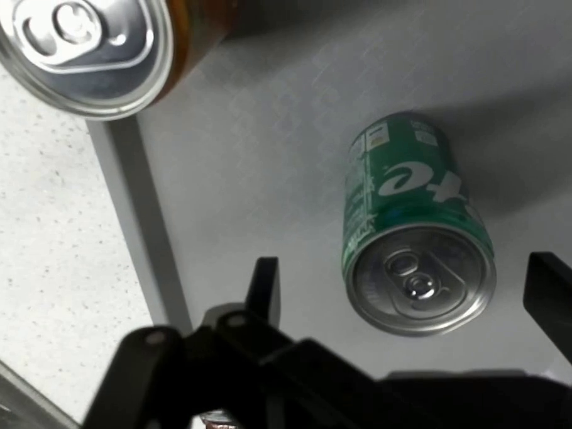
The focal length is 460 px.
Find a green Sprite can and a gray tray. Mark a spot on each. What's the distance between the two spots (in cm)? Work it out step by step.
Green Sprite can: pixel (420, 274), depth ≈ 16.5 cm
Gray tray: pixel (562, 85), depth ≈ 23.0 cm
Gap in the image plane ≈ 12.2 cm
Depth gap = 23.0 - 16.5 = 6.5 cm
Distance = √(gap in the image plane² + depth gap²) = √(12.2² + 6.5²) = 13.8 cm
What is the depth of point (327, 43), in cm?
22.4
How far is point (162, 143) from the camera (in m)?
0.257
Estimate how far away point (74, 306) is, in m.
0.334
